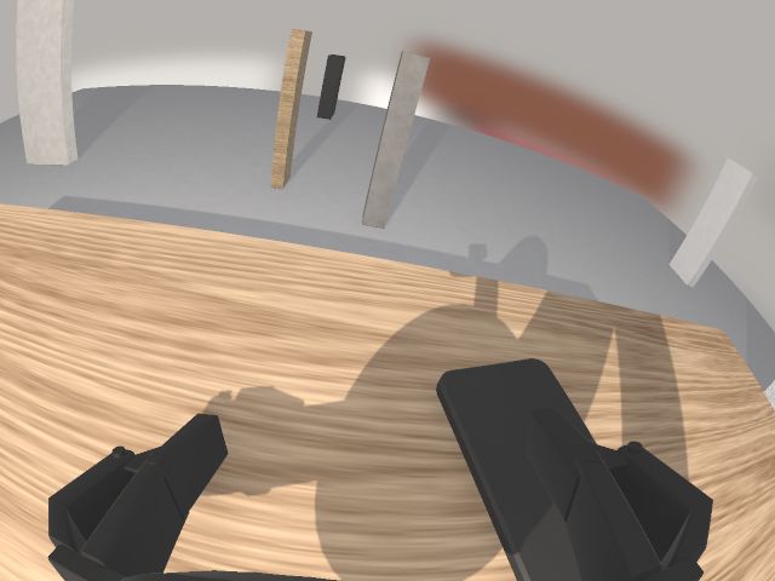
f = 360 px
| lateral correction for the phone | right: 54 millimeters |
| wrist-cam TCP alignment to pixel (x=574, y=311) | right: 149 millimeters, up: 9 millimeters |
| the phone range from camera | 133 millimeters |
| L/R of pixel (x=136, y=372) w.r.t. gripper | left |
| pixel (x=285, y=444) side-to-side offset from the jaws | left: 35 millimeters |
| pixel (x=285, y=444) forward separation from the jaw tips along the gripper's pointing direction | 13 millimeters |
